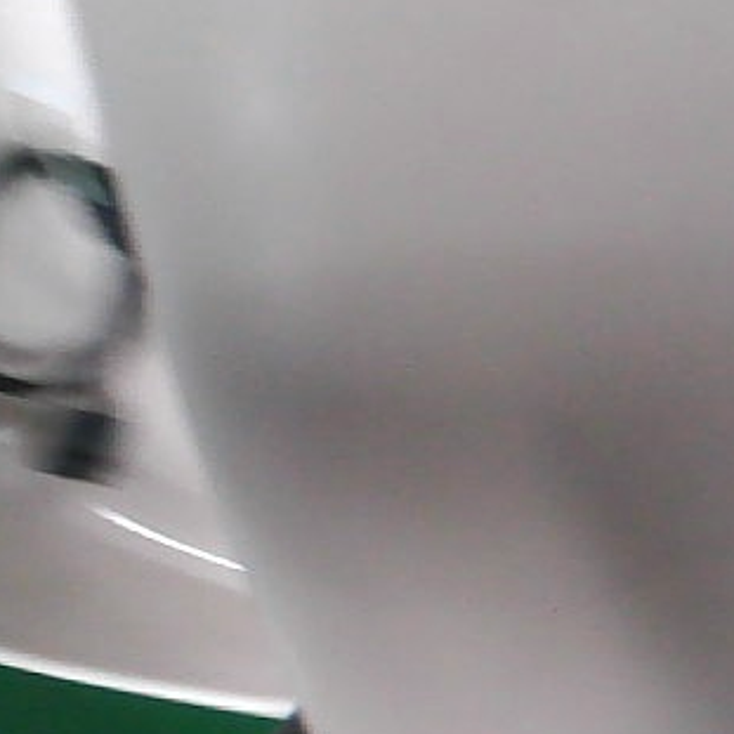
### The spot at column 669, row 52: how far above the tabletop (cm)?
16.7 centimeters

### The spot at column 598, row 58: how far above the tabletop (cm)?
17.0 centimeters

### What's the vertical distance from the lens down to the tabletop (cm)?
23.5 centimeters

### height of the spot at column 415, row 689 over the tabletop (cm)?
17.0 centimeters

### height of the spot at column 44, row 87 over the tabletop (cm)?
0.0 centimeters

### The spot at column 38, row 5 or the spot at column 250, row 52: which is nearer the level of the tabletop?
The spot at column 38, row 5

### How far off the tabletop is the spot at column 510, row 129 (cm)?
16.9 centimeters

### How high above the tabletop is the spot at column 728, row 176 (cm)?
16.2 centimeters

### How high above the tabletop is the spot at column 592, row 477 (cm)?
16.7 centimeters

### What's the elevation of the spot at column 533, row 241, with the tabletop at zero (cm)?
16.7 centimeters

